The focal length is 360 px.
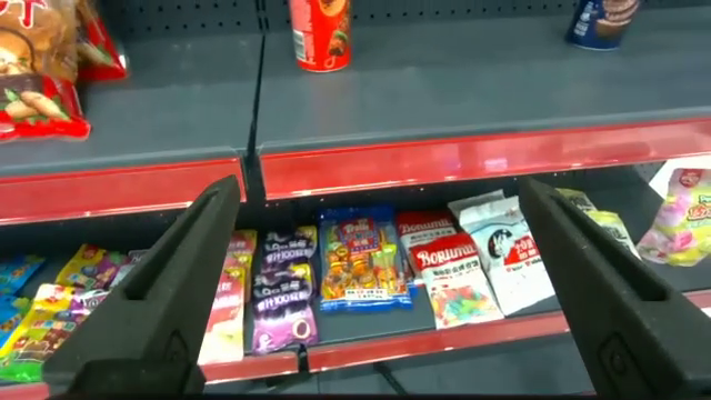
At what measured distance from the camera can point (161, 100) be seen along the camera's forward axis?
0.392 metres

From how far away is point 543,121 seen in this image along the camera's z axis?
34.1 centimetres

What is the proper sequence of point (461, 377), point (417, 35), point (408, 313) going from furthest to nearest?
1. point (461, 377)
2. point (408, 313)
3. point (417, 35)

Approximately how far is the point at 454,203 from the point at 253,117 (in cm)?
54.5

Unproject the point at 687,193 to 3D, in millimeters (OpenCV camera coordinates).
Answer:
(592, -29, 644)

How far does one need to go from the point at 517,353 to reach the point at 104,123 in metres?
1.048

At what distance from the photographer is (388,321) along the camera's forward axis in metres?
0.637

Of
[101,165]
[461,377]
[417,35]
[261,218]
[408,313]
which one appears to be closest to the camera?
[101,165]

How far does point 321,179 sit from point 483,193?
0.595 meters

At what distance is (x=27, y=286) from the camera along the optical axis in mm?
742

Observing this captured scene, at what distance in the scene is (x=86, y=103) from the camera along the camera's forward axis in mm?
393

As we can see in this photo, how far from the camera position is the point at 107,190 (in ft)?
1.051

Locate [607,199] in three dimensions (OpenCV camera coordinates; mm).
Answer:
(587, -24, 841)

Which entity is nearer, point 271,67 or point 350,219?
point 271,67

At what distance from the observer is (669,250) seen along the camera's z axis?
699 mm

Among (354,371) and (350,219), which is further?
(354,371)

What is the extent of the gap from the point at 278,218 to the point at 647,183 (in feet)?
2.904

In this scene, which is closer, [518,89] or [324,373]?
[518,89]

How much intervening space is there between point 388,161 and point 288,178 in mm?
92

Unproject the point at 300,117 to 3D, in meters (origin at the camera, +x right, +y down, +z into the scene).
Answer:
(-0.054, -0.090, 0.356)

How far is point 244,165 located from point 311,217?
461 mm

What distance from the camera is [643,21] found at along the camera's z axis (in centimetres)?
55.2

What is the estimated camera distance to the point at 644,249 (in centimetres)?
72.3
